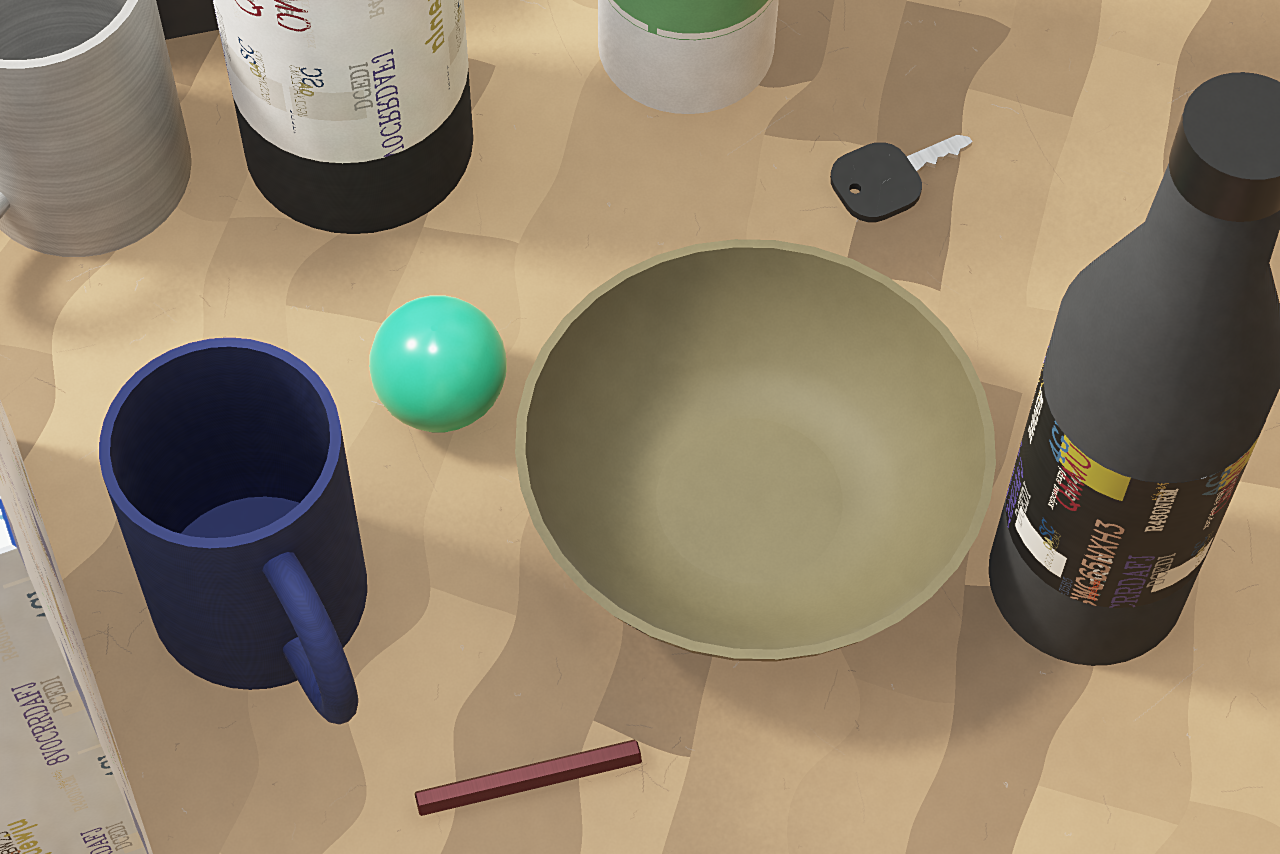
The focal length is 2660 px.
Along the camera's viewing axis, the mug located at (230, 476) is 80 cm out.
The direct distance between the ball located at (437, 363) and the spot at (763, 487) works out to 11 cm.
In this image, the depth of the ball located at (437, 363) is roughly 79 cm.
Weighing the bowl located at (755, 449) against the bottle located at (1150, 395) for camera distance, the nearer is the bottle.
